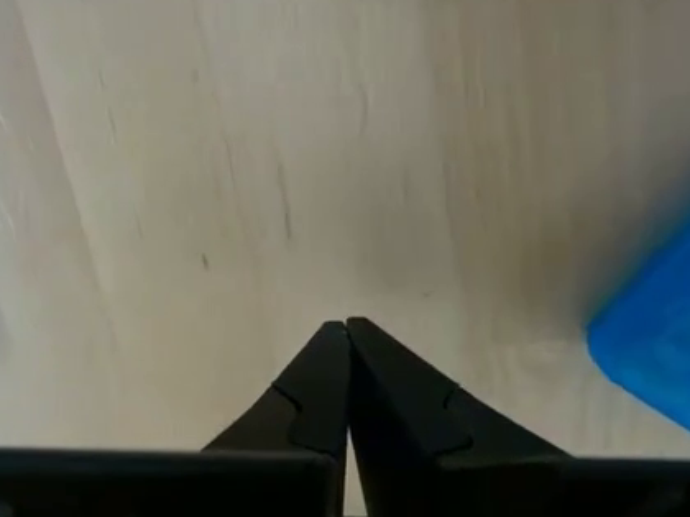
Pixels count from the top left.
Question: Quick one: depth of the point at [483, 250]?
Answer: The point at [483, 250] sits about 118 mm away.

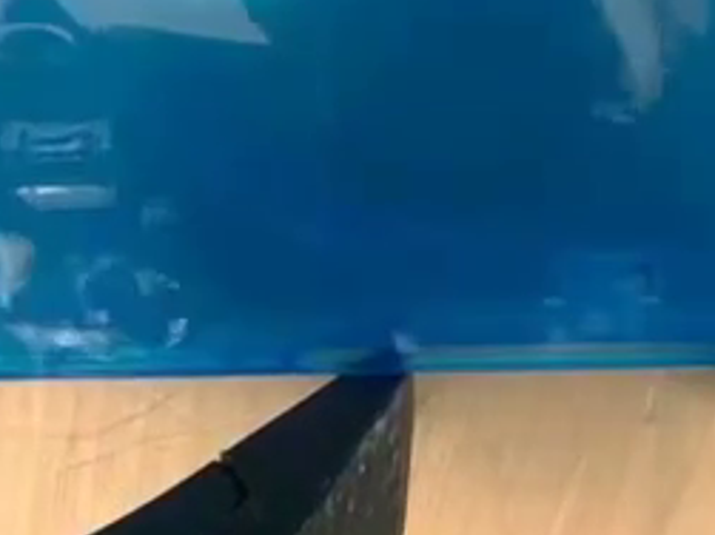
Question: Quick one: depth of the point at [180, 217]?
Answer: The point at [180, 217] sits about 98 mm away.

